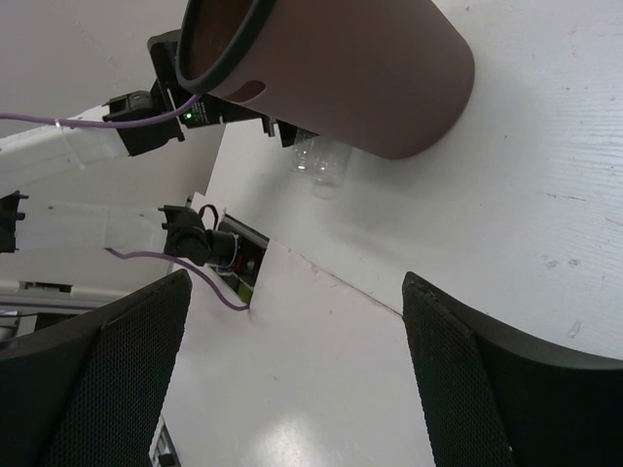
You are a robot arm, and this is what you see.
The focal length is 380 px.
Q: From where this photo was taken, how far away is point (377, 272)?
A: approximately 44.9 cm
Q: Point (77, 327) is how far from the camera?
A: approximately 9.0 cm
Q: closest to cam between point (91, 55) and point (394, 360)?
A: point (394, 360)
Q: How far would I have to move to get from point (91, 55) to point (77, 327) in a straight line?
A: approximately 87.3 cm
